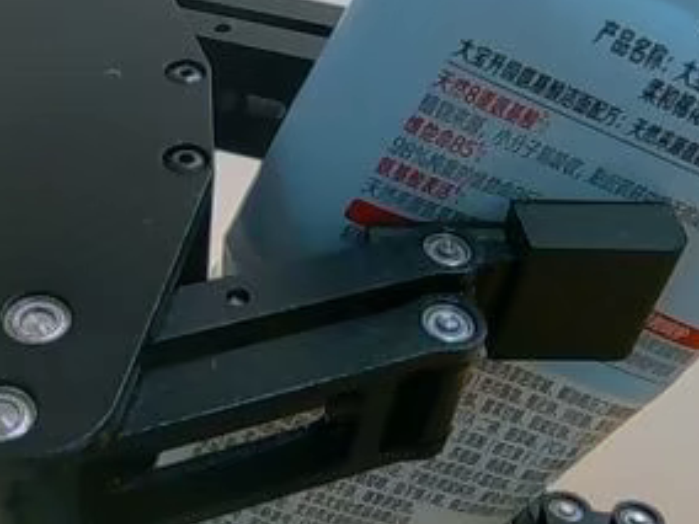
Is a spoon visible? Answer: No
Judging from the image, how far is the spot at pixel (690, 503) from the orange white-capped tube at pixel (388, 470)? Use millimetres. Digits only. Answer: Not in this picture
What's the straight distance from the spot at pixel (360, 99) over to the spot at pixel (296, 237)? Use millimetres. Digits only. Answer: 18
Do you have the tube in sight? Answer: Yes
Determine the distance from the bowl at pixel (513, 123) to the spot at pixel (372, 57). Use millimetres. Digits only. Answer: Can't see any bowl
